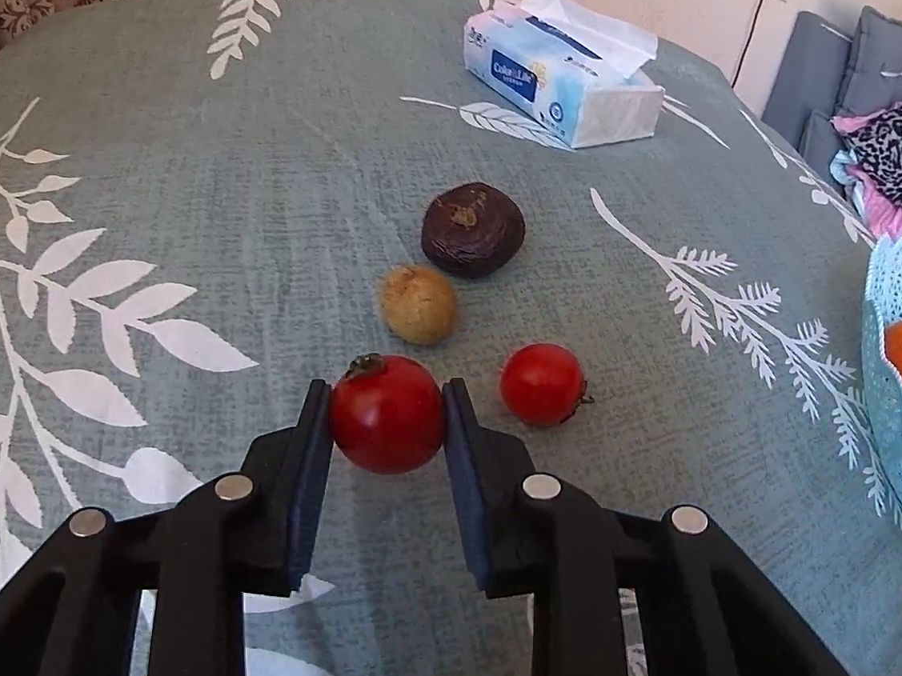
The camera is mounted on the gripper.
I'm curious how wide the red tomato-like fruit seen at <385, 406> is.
About 0.027 m, judging by the image.
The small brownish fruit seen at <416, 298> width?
It's about 0.026 m across.
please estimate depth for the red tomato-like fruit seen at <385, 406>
Somewhere near 0.108 m.
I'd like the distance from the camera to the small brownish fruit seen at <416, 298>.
It's about 0.164 m away.
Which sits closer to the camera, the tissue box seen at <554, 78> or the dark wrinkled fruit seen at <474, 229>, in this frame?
The dark wrinkled fruit, I think.
